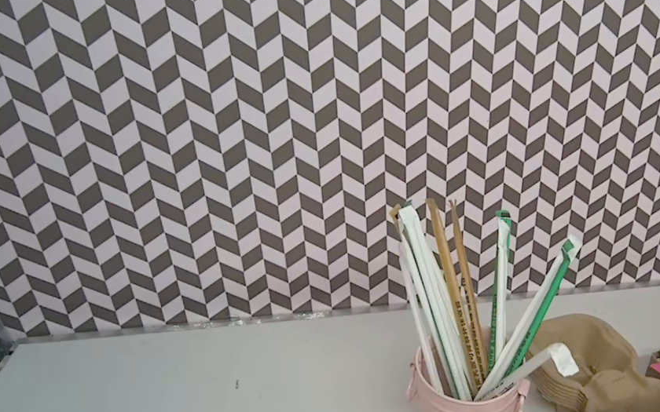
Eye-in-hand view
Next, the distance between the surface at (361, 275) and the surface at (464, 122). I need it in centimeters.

Around 22.9 centimeters.

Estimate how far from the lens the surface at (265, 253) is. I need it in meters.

0.688 meters.

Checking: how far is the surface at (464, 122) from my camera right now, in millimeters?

621 millimeters, roughly.

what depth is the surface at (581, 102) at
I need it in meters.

Roughly 0.610 meters.

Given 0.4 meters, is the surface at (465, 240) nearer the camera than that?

Nope

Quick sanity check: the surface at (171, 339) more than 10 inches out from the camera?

Yep

